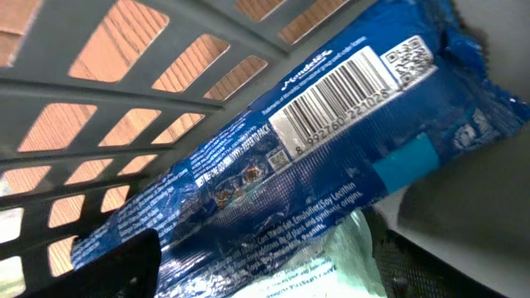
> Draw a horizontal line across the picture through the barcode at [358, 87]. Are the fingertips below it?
Yes.
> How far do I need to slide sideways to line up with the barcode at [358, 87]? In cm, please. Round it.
I need to move sideways to line up with the barcode at [358, 87], and the move is 3cm to the right.
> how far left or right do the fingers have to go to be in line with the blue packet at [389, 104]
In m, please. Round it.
The left/right gap between the gripper fingers and the blue packet at [389, 104] measures 0.03m to the right.
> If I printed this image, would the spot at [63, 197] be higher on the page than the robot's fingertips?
Yes.
